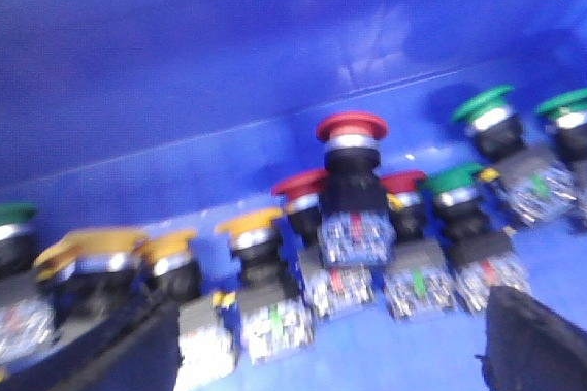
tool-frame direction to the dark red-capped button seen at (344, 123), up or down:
Up.
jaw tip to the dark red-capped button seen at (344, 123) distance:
15.8 cm.
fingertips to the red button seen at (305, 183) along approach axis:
15.7 cm.
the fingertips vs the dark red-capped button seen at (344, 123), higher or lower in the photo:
Lower.
